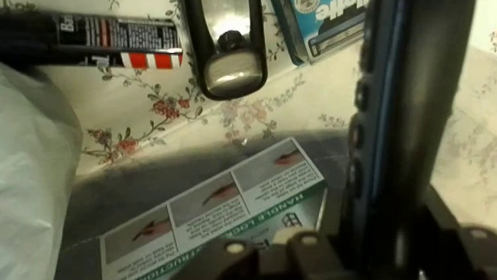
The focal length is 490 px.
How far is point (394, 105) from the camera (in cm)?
13.7
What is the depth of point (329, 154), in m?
0.467
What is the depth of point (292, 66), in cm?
44.0
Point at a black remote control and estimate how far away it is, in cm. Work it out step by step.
Pixel: (420, 7)
Endpoints: (357, 88), (452, 102)
Apparent size = √((452 - 357)² + (102 - 88)²) = 96 px
Physical size ≈ 2.7 cm
Depth = focal length · physical size / apparent size = 490 · 2.7 / 96 = 13.8 cm
